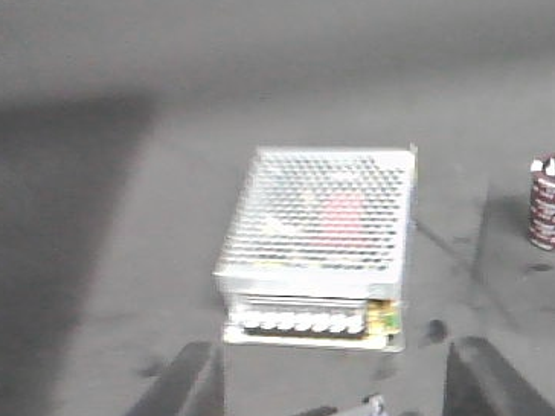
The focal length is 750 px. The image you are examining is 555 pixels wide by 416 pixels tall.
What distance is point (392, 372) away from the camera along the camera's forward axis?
15.19 inches

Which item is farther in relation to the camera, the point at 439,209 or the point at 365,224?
the point at 439,209

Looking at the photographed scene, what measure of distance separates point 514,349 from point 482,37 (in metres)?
0.322

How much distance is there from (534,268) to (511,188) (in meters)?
0.071

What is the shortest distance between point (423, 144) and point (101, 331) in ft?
0.810

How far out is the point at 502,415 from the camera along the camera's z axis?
0.091 meters

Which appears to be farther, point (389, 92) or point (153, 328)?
point (389, 92)

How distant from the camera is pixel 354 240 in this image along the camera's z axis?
409mm

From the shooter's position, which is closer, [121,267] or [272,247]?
[272,247]

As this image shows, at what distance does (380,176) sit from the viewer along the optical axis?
0.445 m

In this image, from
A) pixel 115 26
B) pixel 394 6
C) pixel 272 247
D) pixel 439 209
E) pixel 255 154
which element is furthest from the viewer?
pixel 115 26

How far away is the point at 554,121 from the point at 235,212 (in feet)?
0.760

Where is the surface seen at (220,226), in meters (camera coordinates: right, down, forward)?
(-0.037, 0.012, 0.496)

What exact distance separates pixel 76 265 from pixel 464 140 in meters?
0.272

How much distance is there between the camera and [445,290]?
1.379 feet

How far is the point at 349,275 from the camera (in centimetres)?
38.8

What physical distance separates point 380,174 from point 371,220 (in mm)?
38

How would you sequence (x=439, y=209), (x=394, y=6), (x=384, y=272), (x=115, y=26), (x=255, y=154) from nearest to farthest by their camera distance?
(x=384, y=272) → (x=439, y=209) → (x=255, y=154) → (x=394, y=6) → (x=115, y=26)

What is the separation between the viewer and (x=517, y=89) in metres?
0.553

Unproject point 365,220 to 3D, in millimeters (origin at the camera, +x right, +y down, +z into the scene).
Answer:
(49, 7, 419)

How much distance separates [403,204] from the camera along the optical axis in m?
0.422

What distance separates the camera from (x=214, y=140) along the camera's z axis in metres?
0.570

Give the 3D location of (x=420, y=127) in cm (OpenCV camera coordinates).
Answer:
(10.3, -5.9, 53.9)
